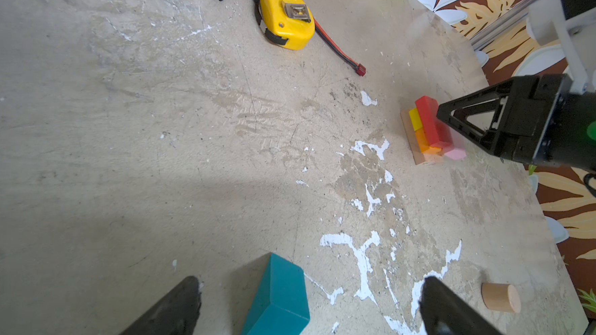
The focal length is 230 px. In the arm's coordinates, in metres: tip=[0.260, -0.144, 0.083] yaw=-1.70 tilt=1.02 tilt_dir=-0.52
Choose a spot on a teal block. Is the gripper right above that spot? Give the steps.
Teal block: at (277, 321)
Where the gripper would land: (256, 288)
Error right in the picture ≈ 0.009 m
Error up in the picture ≈ -0.016 m
Picture right, in the arm's axes = (cos(yaw), sin(yaw)) = (cos(-1.70), sin(-1.70)) = (-0.129, -0.992)
Picture up, in the arm's axes = (-sin(yaw), cos(yaw)) = (0.992, -0.129)
Move = error right × picture right + error up × picture up = 0.009 × (-0.129, -0.992) + (-0.016) × (0.992, -0.129) = (-0.017, -0.007) m
Goal = tip + move = (0.260, -0.144) + (-0.017, -0.007) = (0.243, -0.151) m
Length of the move = √((-0.017)² + (-0.007)²) = 0.018 m
Lined up (within 0.02 m)? 0.018 < 0.02, so yes
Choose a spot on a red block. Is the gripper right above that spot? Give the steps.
Red block: at (436, 130)
Where the gripper would land: (256, 288)
Error right in the picture ≈ 0.201 m
Error up in the picture ≈ 0.156 m
Picture right, in the arm's axes = (cos(yaw), sin(yaw)) = (cos(-1.70), sin(-1.70)) = (-0.129, -0.992)
Picture up, in the arm's axes = (-sin(yaw), cos(yaw)) = (0.992, -0.129)
Move = error right × picture right + error up × picture up = 0.201 × (-0.129, -0.992) + 0.156 × (0.992, -0.129) = (0.129, -0.220) m
Goal = tip + move = (0.260, -0.144) + (0.129, -0.220) = (0.389, -0.364) m
Length of the move = √(0.129² + (-0.220)²) = 0.255 m
Lined up (within 0.02 m)? 0.255 ≥ 0.02, so no
